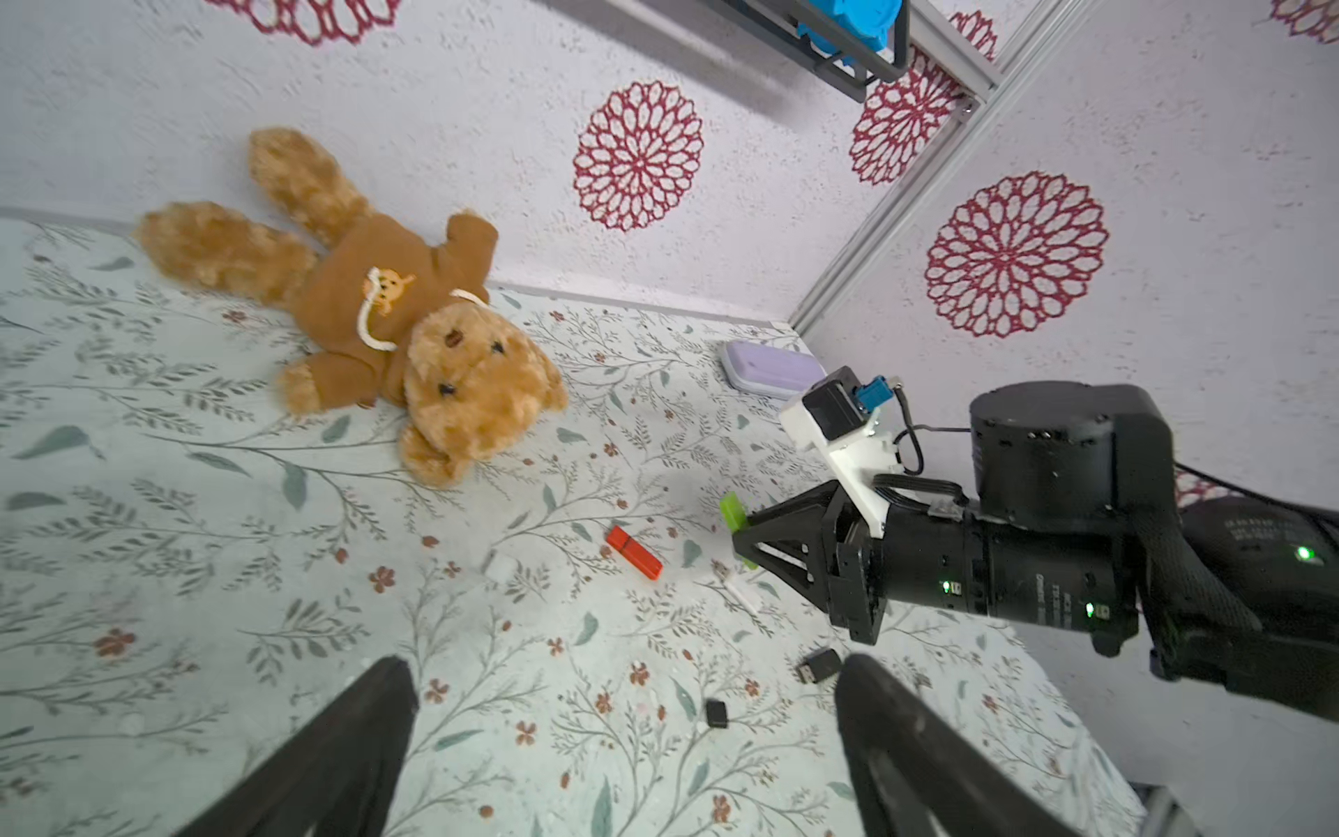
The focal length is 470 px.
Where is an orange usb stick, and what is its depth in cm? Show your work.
Location: (621, 538)
Opposite edges: (610, 532), (659, 574)
Span in the image = sqrt((659 - 610)**2 + (574 - 532)**2) = 65 px
Real span ~ 5.5 cm
Distance = focal length * real span / span in the image = 470 * 5.5 / 65 = 39.8 cm
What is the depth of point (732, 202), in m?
0.665
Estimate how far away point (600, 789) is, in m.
0.301
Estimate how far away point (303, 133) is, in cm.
42.5
